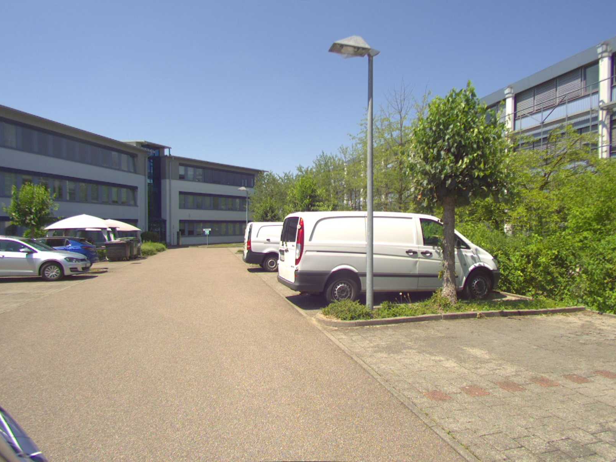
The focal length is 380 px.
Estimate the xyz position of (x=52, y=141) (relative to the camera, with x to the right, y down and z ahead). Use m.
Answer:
(-19.48, -6.59, 29.23)

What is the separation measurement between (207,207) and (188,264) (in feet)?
93.4

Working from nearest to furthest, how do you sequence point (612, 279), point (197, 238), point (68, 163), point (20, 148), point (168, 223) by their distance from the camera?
point (612, 279) → point (20, 148) → point (68, 163) → point (168, 223) → point (197, 238)

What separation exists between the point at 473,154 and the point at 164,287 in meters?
8.79

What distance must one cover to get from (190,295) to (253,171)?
146 feet

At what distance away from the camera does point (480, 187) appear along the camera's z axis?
652 cm

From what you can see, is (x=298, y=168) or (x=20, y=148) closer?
(x=20, y=148)

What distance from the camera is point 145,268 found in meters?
17.9

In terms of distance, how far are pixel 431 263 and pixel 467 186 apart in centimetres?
194

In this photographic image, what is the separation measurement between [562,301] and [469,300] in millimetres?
1957

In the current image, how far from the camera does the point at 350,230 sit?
7.52 meters

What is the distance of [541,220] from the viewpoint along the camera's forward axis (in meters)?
12.7

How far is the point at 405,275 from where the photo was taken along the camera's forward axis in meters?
7.68

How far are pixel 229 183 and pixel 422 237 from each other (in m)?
44.7

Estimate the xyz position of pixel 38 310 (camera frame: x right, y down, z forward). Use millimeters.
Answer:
(-5442, 1571, 7762)

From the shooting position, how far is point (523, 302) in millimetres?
7439

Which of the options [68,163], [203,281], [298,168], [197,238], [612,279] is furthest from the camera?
[197,238]

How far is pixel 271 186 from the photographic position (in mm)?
42488

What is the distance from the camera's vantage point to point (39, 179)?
92.7ft

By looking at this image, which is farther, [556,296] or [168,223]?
[168,223]

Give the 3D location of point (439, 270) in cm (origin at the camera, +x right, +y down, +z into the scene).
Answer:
(274, 80, 800)

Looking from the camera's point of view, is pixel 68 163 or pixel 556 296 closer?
pixel 556 296

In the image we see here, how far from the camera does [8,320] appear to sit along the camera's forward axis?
6.90 m
